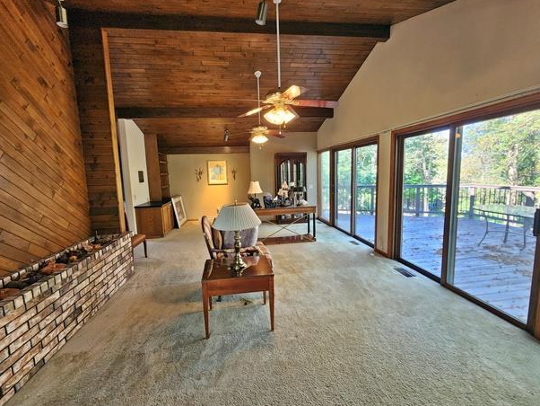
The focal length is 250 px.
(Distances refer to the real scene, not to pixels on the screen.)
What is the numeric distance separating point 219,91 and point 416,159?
398cm

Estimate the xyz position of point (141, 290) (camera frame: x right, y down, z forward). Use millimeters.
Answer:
(-1706, 1158, 3261)

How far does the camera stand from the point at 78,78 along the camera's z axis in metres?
3.30

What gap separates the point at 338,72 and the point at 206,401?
5.34 m

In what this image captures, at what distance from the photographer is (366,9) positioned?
3425 millimetres

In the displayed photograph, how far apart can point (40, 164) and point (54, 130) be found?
0.47m

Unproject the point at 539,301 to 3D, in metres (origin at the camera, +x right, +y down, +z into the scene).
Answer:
(2.33, 0.85, 2.17)

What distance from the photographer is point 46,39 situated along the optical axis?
280cm

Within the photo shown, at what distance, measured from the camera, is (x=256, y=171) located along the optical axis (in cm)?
745

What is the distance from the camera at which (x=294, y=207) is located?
5.44 meters

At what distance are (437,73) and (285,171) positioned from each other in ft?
15.4

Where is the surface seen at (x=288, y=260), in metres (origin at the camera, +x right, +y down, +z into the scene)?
(0.31, 0.97, 4.17)

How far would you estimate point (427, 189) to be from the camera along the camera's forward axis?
3528 mm

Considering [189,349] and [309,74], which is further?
[309,74]

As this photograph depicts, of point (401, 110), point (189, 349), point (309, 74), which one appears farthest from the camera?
point (309, 74)

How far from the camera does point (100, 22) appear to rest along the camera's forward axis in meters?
3.29

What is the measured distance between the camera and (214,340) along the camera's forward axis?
7.32 ft

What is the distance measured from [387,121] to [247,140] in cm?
479

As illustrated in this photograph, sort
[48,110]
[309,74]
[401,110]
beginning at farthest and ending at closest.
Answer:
1. [309,74]
2. [401,110]
3. [48,110]

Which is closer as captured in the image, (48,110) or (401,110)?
(48,110)

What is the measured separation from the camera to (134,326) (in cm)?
248

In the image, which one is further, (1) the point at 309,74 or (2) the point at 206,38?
(1) the point at 309,74

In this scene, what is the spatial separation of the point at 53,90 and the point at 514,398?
5.04 m
